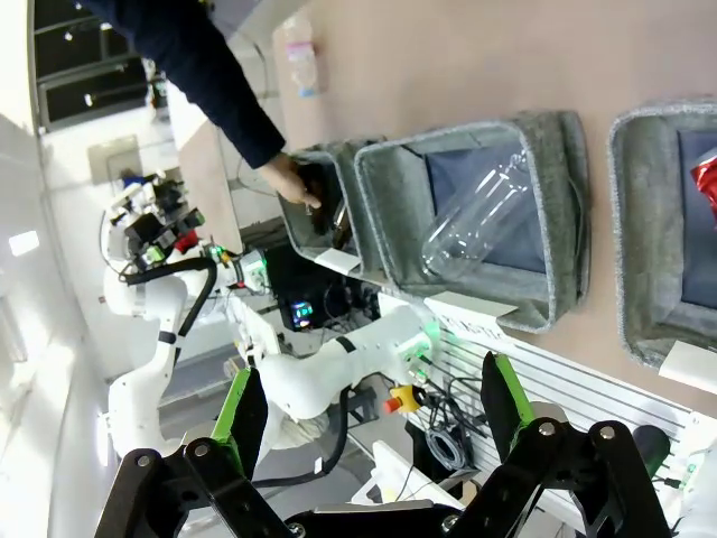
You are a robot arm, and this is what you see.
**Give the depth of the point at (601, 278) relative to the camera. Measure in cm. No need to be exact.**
41 cm

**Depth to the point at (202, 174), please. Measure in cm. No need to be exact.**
216 cm

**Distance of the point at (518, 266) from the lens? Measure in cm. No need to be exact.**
51 cm

